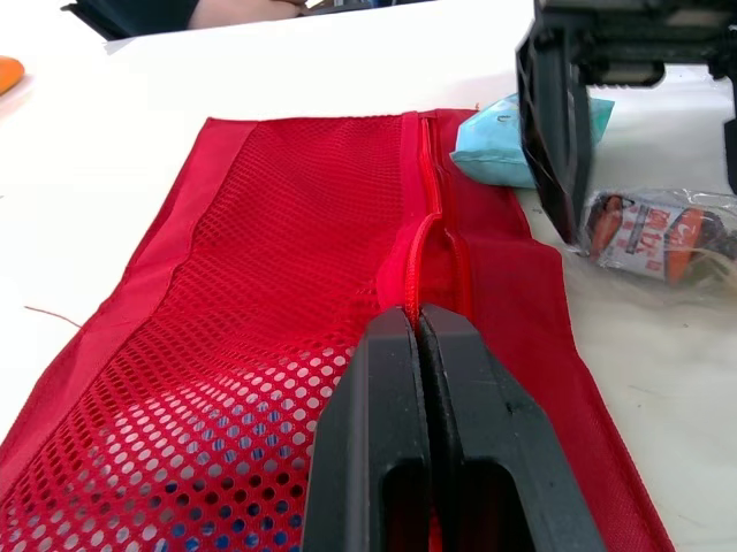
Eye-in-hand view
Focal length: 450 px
distance camera to the surface at (x=668, y=523): 111 mm
nearest pick (the surface at (x=569, y=496), the surface at (x=156, y=182)): The surface at (x=569, y=496)
the light blue packet camera depth: 196 mm
